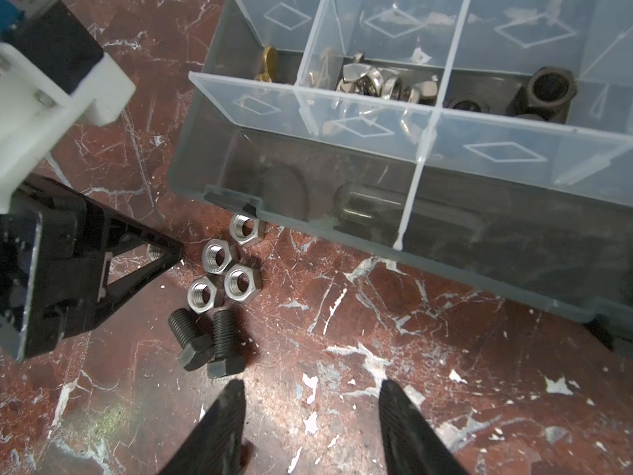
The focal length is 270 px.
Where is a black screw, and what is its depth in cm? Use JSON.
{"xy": [196, 342], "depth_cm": 18.4}
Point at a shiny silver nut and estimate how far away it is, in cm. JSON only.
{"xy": [219, 253], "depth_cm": 21.2}
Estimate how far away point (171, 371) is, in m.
0.209
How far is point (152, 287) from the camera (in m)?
0.225
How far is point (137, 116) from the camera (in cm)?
25.6
